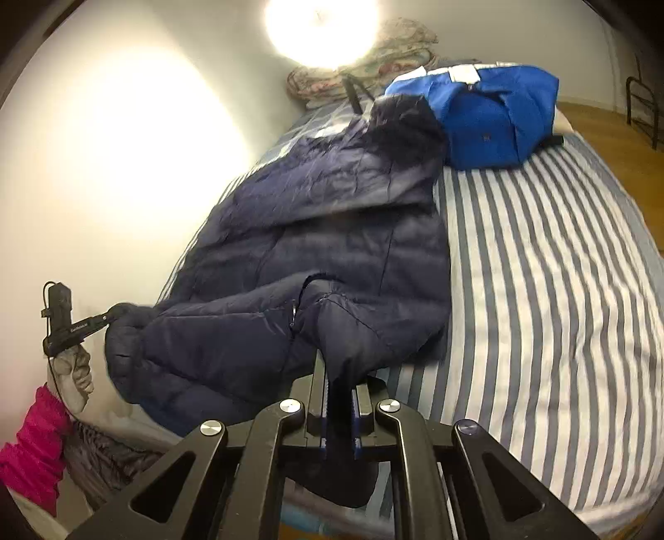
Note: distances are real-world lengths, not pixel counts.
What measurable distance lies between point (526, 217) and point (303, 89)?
1.197 m

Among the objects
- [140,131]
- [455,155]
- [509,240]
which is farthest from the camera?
[140,131]

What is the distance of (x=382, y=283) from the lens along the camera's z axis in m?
0.248

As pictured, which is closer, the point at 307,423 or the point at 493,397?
the point at 307,423

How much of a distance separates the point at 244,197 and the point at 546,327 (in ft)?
1.961

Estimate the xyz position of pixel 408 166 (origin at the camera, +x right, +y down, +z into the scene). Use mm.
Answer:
(108, -167, 325)

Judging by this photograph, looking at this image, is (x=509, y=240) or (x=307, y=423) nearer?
(x=307, y=423)

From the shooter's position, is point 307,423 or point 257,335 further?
point 257,335

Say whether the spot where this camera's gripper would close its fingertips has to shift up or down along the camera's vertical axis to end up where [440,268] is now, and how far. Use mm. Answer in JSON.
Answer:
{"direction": "up", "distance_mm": 52}

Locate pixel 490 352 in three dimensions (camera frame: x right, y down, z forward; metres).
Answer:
(0.139, 0.060, 0.189)

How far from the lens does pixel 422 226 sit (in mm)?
265

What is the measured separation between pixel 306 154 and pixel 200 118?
45.8cm

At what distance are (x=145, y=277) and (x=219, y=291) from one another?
31.0 centimetres

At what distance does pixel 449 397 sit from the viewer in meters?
0.188

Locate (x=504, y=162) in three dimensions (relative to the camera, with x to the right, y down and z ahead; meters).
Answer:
(0.246, -0.174, 0.274)

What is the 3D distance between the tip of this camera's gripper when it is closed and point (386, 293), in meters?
0.126

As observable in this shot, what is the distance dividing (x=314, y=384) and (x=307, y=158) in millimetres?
538

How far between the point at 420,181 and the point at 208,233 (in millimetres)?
479

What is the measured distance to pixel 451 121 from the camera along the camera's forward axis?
0.300 m

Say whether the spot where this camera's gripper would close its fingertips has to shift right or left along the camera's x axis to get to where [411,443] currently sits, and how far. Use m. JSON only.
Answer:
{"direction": "right", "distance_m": 0.021}

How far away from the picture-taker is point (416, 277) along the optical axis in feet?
0.768

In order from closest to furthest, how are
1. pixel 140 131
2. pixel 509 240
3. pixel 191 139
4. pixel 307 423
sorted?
pixel 307 423 → pixel 509 240 → pixel 140 131 → pixel 191 139

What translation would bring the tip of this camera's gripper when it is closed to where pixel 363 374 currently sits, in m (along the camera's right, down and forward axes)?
(0.012, 0.000, -0.030)

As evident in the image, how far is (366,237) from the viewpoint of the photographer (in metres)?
0.291

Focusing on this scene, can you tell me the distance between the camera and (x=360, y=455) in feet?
0.213

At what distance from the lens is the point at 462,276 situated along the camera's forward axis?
0.797 ft

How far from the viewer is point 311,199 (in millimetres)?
391
